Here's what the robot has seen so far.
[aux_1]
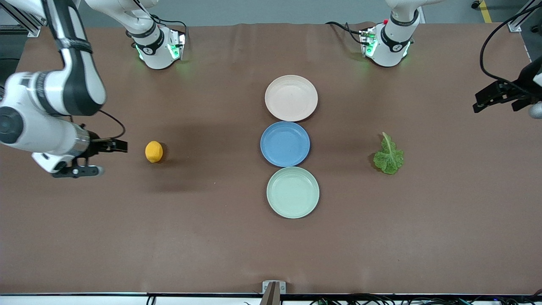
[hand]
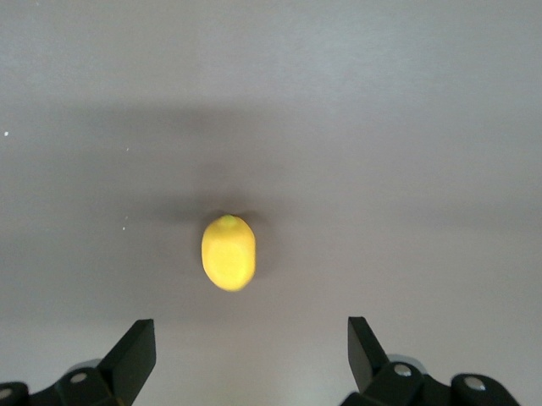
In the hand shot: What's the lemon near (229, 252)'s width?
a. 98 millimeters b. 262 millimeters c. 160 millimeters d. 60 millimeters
d
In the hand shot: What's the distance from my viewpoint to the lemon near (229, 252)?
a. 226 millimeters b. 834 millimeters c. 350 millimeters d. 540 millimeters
c
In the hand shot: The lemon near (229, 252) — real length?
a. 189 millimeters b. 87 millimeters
b
